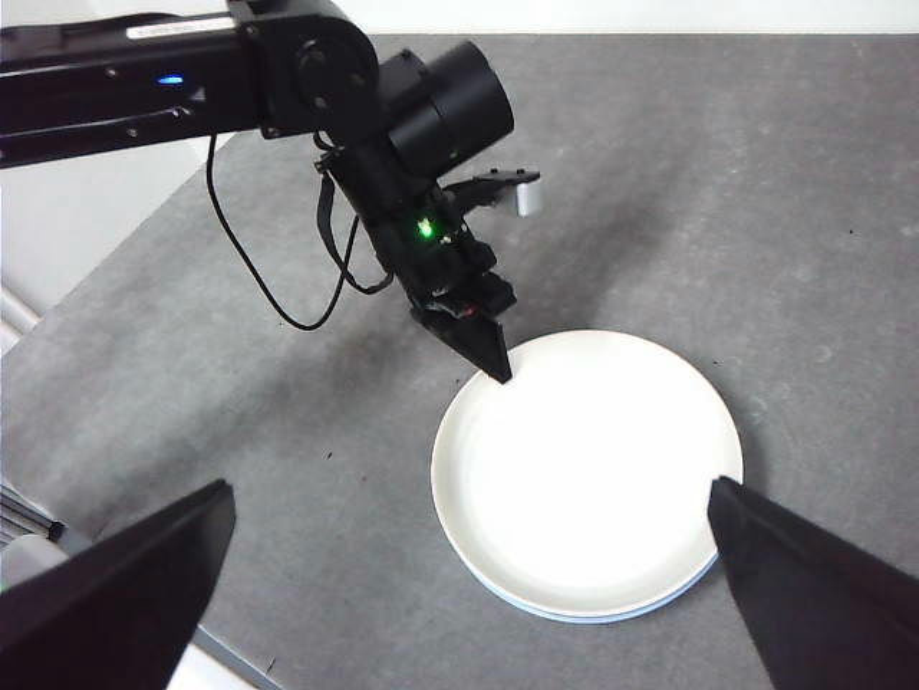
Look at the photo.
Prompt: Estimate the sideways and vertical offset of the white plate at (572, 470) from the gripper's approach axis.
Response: Right: 7.2 centimetres, down: 18.0 centimetres

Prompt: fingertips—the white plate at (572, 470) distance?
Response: Approximately 35.2 centimetres

